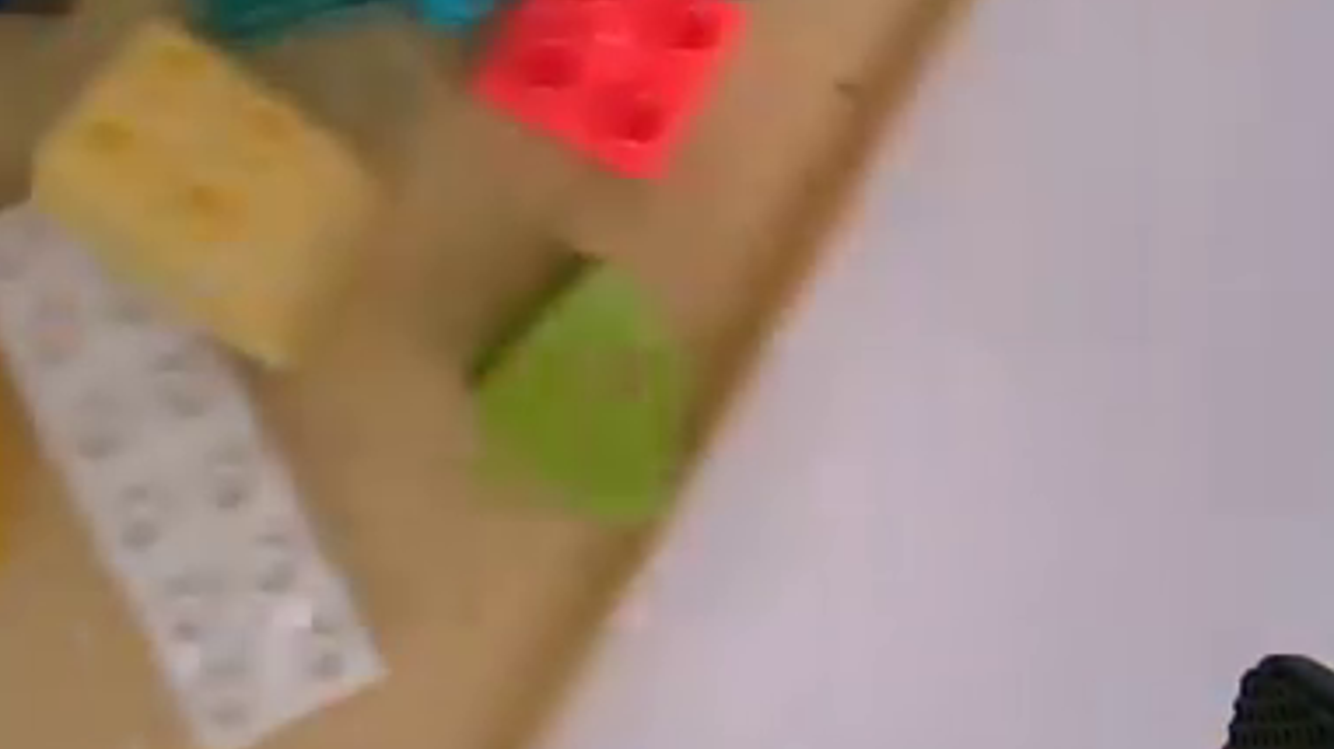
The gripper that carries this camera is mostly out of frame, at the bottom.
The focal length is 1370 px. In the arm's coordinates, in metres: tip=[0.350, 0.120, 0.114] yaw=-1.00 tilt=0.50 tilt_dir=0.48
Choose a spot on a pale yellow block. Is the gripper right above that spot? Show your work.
Pale yellow block: pixel (204, 190)
Going straight down, the gripper lands at: (534, 503)
Offset right in the picture ≈ -0.052 m
Offset up in the picture ≈ 0.049 m
Picture right, in the arm's axes = (cos(yaw), sin(yaw)) = (cos(-1.00), sin(-1.00)) = (0.540, -0.841)
Picture up, in the arm's axes = (-sin(yaw), cos(yaw)) = (0.841, 0.540)
Move = offset right · picture right + offset up · picture up = -0.052 · (0.540, -0.841) + 0.049 · (0.841, 0.540) = (0.013, 0.070) m
Goal = tip + move = (0.350, 0.120) + (0.013, 0.070) = (0.363, 0.190) m
Length of the move = √(0.013² + 0.070²) = 0.071 m
Lined up (within 0.02 m)? 0.071 ≥ 0.02, so no
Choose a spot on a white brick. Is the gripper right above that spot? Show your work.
White brick: pixel (176, 484)
Going straight down, the gripper lands at: (534, 503)
Offset right in the picture ≈ -0.060 m
Offset up in the picture ≈ 0.001 m
Picture right, in the arm's axes = (cos(yaw), sin(yaw)) = (cos(-1.00), sin(-1.00)) = (0.540, -0.841)
Picture up, in the arm's axes = (-sin(yaw), cos(yaw)) = (0.841, 0.540)
Move = offset right · picture right + offset up · picture up = -0.060 · (0.540, -0.841) + 0.001 · (0.841, 0.540) = (-0.032, 0.051) m
Goal = tip + move = (0.350, 0.120) + (-0.032, 0.051) = (0.318, 0.171) m
Length of the move = √((-0.032)² + 0.051²) = 0.060 m
Lined up (within 0.02 m)? 0.060 ≥ 0.02, so no
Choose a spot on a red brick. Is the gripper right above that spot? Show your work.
Red brick: pixel (607, 43)
Going straight down, the gripper lands at: (534, 503)
Offset right in the picture ≈ 0.011 m
Offset up in the picture ≈ 0.071 m
Picture right, in the arm's axes = (cos(yaw), sin(yaw)) = (cos(-1.00), sin(-1.00)) = (0.540, -0.841)
Picture up, in the arm's axes = (-sin(yaw), cos(yaw)) = (0.841, 0.540)
Move = offset right · picture right + offset up · picture up = 0.011 · (0.540, -0.841) + 0.071 · (0.841, 0.540) = (0.066, 0.029) m
Goal = tip + move = (0.350, 0.120) + (0.066, 0.029) = (0.416, 0.149) m
Length of the move = √(0.066² + 0.029²) = 0.072 m
Lined up (within 0.02 m)? 0.072 ≥ 0.02, so no
